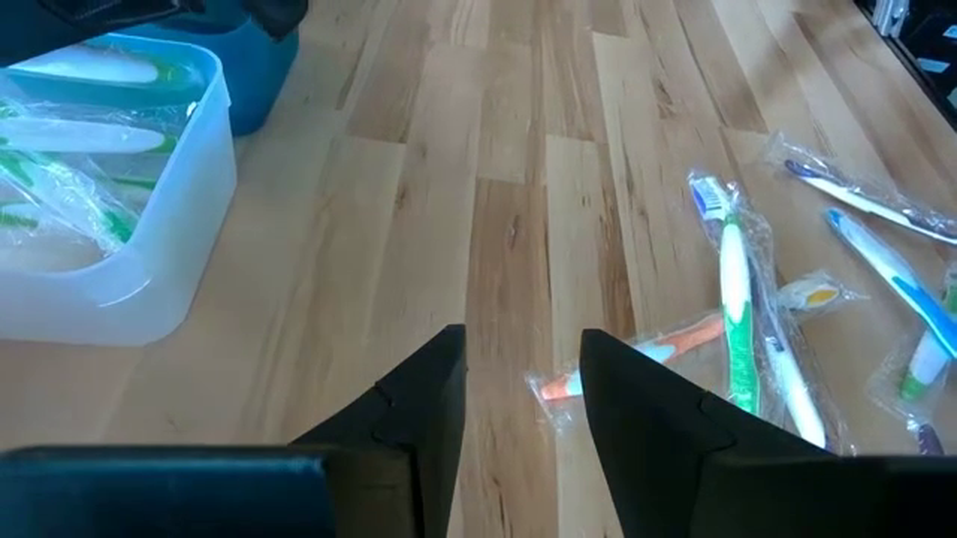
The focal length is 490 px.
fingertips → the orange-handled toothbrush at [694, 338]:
18 cm
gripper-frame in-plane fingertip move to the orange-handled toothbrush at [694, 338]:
right: 10 cm / down: 6 cm
